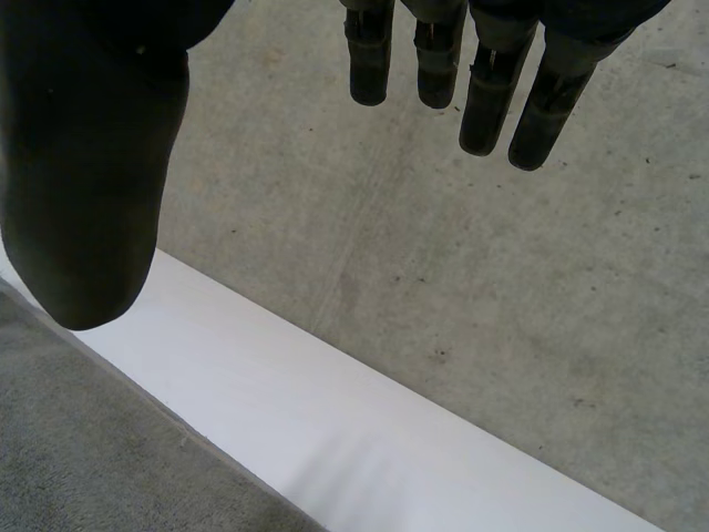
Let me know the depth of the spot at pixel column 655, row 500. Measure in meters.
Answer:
About 0.592m from the camera.
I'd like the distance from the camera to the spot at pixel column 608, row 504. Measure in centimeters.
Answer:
Estimated at 60.2cm.
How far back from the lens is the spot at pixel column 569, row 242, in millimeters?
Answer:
I'd say 609mm.
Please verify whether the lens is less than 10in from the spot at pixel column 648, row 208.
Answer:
no
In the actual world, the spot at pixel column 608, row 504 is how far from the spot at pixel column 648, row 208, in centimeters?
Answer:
They're about 41.1cm apart.
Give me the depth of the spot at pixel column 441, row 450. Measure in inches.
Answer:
I'd estimate 22.0in.
